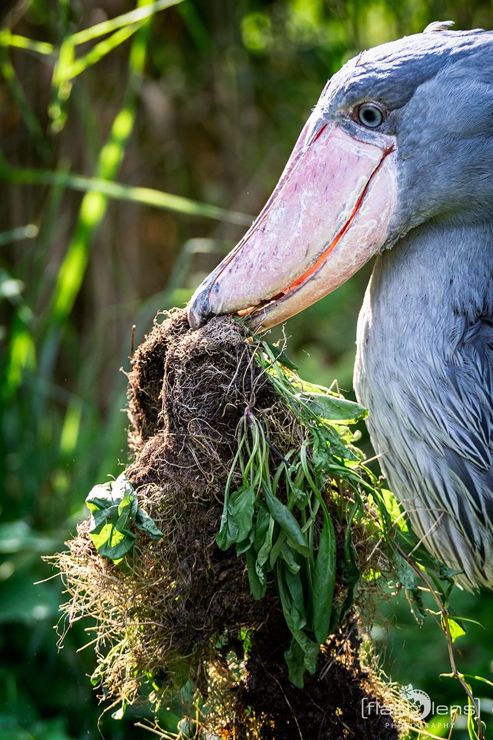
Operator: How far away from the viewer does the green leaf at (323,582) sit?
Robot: About 993 millimeters.
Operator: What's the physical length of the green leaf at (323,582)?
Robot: Estimated 95 millimeters.
